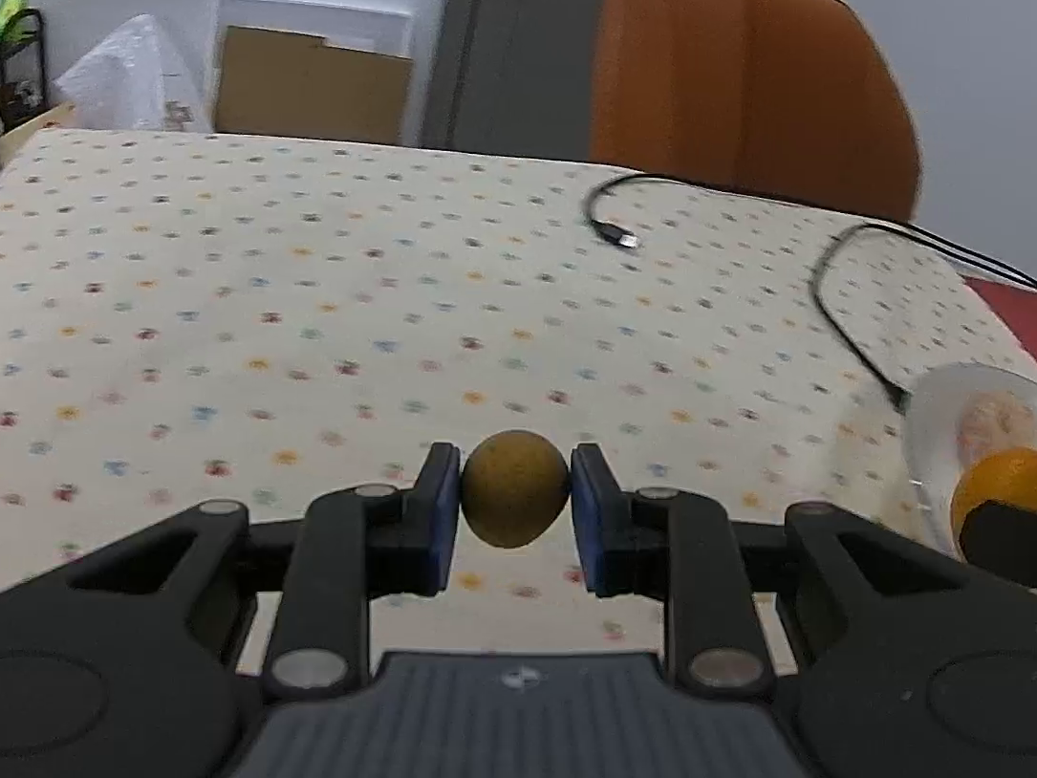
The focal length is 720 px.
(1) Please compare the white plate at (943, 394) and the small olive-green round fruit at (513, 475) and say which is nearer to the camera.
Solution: small olive-green round fruit
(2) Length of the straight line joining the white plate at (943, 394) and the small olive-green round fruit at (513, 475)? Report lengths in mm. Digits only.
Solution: 268
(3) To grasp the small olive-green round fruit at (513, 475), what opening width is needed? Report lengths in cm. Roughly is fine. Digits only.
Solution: 2
